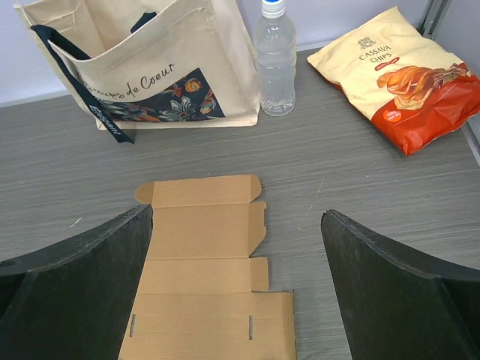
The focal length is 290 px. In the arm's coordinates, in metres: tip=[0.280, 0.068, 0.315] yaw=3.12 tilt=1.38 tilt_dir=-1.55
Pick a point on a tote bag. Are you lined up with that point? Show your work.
Tote bag: at (145, 64)
Spot straight below the gripper: (283, 294)
Gap right in the picture ≈ -0.147 m
Gap up in the picture ≈ 0.260 m
Picture right, in the arm's axes = (cos(yaw), sin(yaw)) = (cos(3.12), sin(3.12)) = (-1.000, 0.022)
Picture up, in the arm's axes = (-sin(yaw), cos(yaw)) = (-0.022, -1.000)
Move = gap right × picture right + gap up × picture up = -0.147 × (-1.000, 0.022) + 0.260 × (-0.022, -1.000) = (0.141, -0.263) m
New position = tip + move = (0.280, 0.068) + (0.141, -0.263) = (0.421, -0.195) m
Length of the move = √(0.141² + (-0.263)²) = 0.298 m
Lined up (within 0.02 m)? 0.298 ≥ 0.02, so no
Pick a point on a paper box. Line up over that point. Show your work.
Paper box: at (197, 310)
Spot straight below the gripper: (283, 294)
Gap right in the picture ≈ -0.124 m
Gap up in the picture ≈ -0.020 m
Picture right, in the arm's axes = (cos(yaw), sin(yaw)) = (cos(3.12), sin(3.12)) = (-1.000, 0.022)
Picture up, in the arm's axes = (-sin(yaw), cos(yaw)) = (-0.022, -1.000)
Move = gap right × picture right + gap up × picture up = -0.124 × (-1.000, 0.022) + (-0.020) × (-0.022, -1.000) = (0.124, 0.017) m
New position = tip + move = (0.280, 0.068) + (0.124, 0.017) = (0.404, 0.085) m
Length of the move = √(0.124² + 0.017²) = 0.125 m
Lined up already (within 0.02 m)? 0.125 ≥ 0.02, so no
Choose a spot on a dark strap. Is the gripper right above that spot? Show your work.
Dark strap: at (46, 33)
Spot straight below the gripper: (283, 294)
Gap right in the picture ≈ -0.257 m
Gap up in the picture ≈ 0.279 m
Picture right, in the arm's axes = (cos(yaw), sin(yaw)) = (cos(3.12), sin(3.12)) = (-1.000, 0.022)
Picture up, in the arm's axes = (-sin(yaw), cos(yaw)) = (-0.022, -1.000)
Move = gap right × picture right + gap up × picture up = -0.257 × (-1.000, 0.022) + 0.279 × (-0.022, -1.000) = (0.251, -0.285) m
New position = tip + move = (0.280, 0.068) + (0.251, -0.285) = (0.531, -0.217) m
Length of the move = √(0.251² + (-0.285)²) = 0.380 m
Lined up (within 0.02 m)? 0.380 ≥ 0.02, so no
